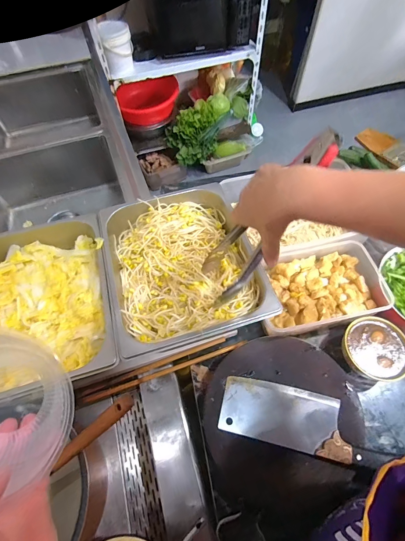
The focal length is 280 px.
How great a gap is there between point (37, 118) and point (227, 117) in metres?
1.038

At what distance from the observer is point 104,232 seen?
1.784 feet

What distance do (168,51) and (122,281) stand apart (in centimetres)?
166.5

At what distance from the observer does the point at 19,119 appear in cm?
120.6

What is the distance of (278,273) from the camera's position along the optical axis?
56.4cm

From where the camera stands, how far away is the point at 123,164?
82.3 cm

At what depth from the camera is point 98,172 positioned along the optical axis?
3.454 ft

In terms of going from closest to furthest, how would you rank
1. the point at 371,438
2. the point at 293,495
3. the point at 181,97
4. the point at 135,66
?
the point at 293,495
the point at 371,438
the point at 135,66
the point at 181,97

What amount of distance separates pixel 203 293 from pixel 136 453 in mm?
304

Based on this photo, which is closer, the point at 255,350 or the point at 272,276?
the point at 255,350

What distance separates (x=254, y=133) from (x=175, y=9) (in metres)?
0.798

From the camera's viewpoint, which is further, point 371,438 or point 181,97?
point 181,97

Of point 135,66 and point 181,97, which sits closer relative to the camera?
point 135,66

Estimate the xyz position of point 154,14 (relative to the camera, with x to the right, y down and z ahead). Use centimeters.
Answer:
(-25.0, -134.4, 149.4)

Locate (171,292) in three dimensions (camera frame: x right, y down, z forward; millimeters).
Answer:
(-56, 40, 521)

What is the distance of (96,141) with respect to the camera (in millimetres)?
1006

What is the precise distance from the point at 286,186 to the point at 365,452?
0.414 metres

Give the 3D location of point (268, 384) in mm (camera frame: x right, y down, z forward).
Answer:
(110, 188, 470)

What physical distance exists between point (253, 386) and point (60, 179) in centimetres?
95.8

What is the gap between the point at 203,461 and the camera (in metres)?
0.440

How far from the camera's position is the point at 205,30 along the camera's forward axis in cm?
150.6

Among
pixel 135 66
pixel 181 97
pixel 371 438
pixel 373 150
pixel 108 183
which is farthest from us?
pixel 181 97

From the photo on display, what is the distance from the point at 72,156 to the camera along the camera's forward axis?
999mm
